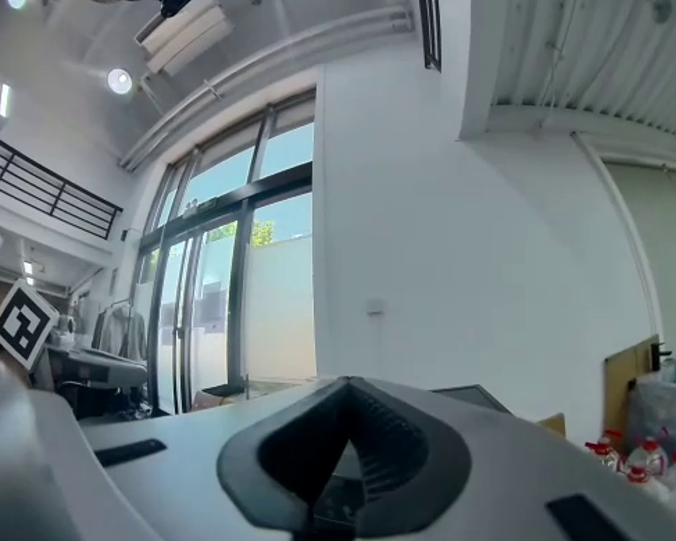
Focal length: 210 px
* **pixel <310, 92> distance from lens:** 2.91m
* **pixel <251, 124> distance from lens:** 3.19m
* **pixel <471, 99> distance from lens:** 1.01m
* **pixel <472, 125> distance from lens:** 1.21m
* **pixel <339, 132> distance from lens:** 1.73m
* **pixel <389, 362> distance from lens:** 1.07m
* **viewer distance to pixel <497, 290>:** 0.99m
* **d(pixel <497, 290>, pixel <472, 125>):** 1.23m
